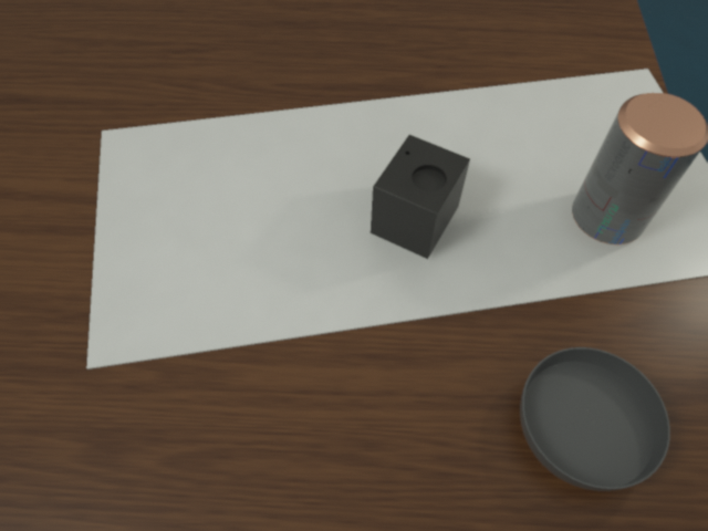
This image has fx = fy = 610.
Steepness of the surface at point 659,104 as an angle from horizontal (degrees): 0°
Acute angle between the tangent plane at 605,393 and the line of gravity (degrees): 90°
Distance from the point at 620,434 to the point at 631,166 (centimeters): 20.0 cm
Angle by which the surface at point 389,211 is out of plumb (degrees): 0°
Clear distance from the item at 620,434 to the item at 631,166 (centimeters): 11.5 cm
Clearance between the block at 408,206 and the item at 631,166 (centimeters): 10.2 cm
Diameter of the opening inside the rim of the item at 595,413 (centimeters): 10.2 cm
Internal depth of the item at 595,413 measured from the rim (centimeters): 1.8 cm
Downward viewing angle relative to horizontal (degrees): 58°
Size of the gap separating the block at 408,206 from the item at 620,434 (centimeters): 12.9 cm
